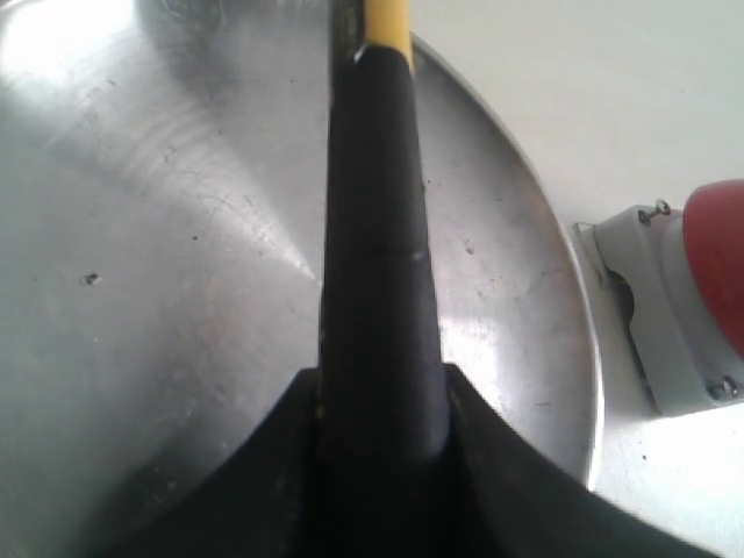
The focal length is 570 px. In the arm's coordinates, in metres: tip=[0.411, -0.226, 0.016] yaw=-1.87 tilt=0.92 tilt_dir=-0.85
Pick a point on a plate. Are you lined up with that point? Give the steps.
Plate: pixel (174, 291)
Where the gripper would land, going straight down: (297, 420)
Error right in the picture ≈ -0.034 m
Error up in the picture ≈ 0.029 m
Picture right, in the arm's axes = (cos(yaw), sin(yaw)) = (cos(-1.87), sin(-1.87)) = (-0.295, -0.956)
Picture up, in the arm's axes = (-sin(yaw), cos(yaw)) = (0.956, -0.295)
Move = error right × picture right + error up × picture up = -0.034 × (-0.295, -0.956) + 0.029 × (0.956, -0.295) = (0.038, 0.024) m
Goal = tip + move = (0.411, -0.226) + (0.038, 0.024) = (0.449, -0.202) m
Length of the move = √(0.038² + 0.024²) = 0.045 m
Lined up (within 0.02 m)? 0.045 ≥ 0.02, so no
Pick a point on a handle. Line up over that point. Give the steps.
Handle: pixel (379, 266)
Where the gripper would land, going straight down: (297, 420)
Error right in the picture ≈ -0.020 m, ignoring height (the point only appears right of the landing spot because of the viewpoint)
Error up in the picture ≈ 0.018 m
Picture right, in the arm's axes = (cos(yaw), sin(yaw)) = (cos(-1.87), sin(-1.87)) = (-0.295, -0.956)
Picture up, in the arm's axes = (-sin(yaw), cos(yaw)) = (0.956, -0.295)
Move = error right × picture right + error up × picture up = -0.020 × (-0.295, -0.956) + 0.018 × (0.956, -0.295) = (0.023, 0.014) m
Goal = tip + move = (0.411, -0.226) + (0.023, 0.014) = (0.434, -0.212) m
Length of the move = √(0.023² + 0.014²) = 0.027 m
Lined up before the move (within 0.02 m)? 0.027 ≥ 0.02, so no
